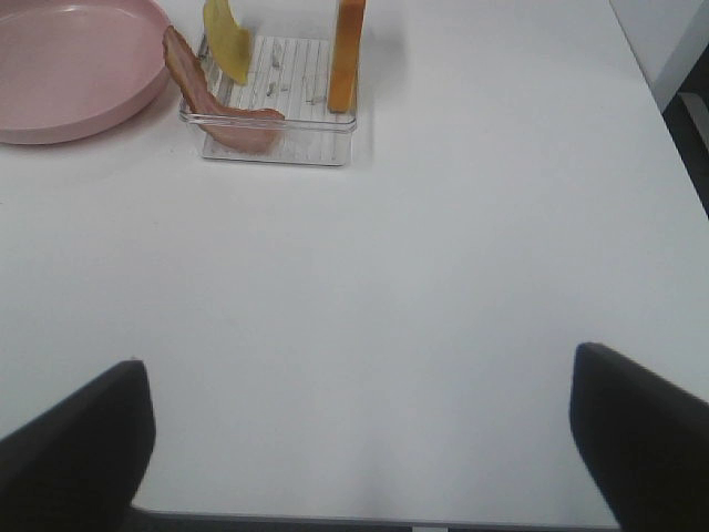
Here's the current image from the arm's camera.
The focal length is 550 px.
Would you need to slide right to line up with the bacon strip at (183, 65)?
No.
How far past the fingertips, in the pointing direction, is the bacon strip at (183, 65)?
332 millimetres.
